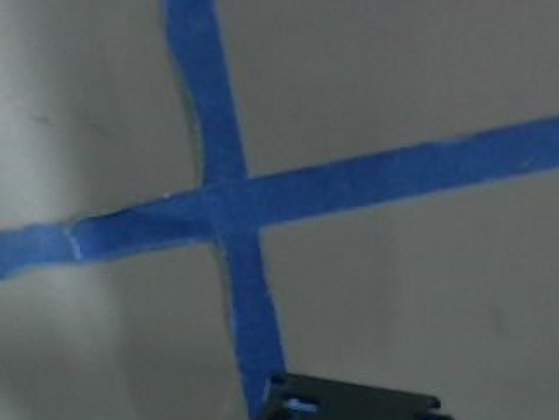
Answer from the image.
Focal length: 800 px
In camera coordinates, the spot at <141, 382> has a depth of 16.3 centimeters.
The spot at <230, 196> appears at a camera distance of 15.7 centimeters.
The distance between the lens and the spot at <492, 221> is 16.1 centimeters.
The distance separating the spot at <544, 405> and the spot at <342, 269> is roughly 5.4 centimeters.
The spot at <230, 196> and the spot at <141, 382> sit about 4.3 centimeters from each other.
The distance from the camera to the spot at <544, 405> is 17.0 centimeters.
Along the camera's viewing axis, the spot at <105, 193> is 15.5 centimeters out.
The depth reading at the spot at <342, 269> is 16.1 centimeters.
